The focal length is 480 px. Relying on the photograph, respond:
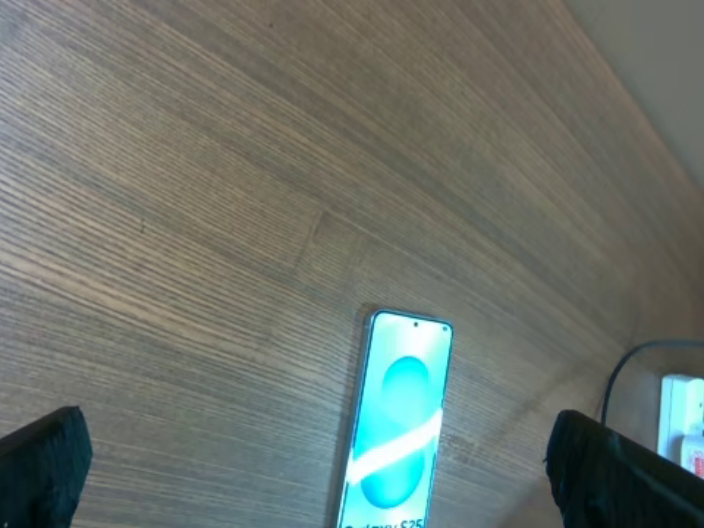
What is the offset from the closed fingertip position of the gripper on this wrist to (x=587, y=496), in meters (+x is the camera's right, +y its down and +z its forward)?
(0.048, 0.007, -0.010)

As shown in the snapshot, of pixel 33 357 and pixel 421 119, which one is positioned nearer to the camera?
pixel 33 357

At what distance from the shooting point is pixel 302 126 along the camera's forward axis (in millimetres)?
270

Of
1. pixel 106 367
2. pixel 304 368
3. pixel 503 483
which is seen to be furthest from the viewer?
pixel 503 483

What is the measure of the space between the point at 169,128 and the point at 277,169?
0.198 ft

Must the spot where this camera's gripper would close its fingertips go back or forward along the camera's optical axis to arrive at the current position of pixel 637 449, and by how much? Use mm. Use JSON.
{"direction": "back", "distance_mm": 19}

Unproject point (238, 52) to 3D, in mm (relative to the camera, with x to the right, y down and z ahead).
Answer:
(-60, -112, 247)

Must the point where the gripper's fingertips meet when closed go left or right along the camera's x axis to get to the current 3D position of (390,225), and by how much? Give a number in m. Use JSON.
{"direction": "right", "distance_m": 0.031}

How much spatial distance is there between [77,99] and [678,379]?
23.26 inches

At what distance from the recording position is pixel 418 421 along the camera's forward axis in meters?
0.31

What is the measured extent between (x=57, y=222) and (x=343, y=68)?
7.13 inches

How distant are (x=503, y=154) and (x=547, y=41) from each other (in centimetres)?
12.0

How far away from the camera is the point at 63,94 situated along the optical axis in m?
0.20

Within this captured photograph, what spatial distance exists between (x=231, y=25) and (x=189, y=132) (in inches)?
2.50

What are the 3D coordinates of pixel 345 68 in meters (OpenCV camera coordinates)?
(-0.004, -0.118, 0.288)

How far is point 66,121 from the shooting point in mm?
200

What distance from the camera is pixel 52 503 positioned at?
0.261 feet

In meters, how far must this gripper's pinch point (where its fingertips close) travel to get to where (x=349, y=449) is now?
0.20

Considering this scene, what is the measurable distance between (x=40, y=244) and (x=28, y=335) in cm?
3.9

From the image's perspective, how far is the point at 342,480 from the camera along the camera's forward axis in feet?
0.92

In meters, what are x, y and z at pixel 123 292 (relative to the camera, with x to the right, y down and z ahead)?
(-0.105, 0.013, 0.213)

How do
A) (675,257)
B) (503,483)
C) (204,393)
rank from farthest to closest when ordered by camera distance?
(675,257)
(503,483)
(204,393)

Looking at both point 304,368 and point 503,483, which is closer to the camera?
point 304,368

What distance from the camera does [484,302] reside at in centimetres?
35.8

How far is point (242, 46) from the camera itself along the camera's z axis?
0.25 meters

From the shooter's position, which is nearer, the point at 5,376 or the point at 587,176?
the point at 5,376

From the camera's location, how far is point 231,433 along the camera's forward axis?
24.3 cm
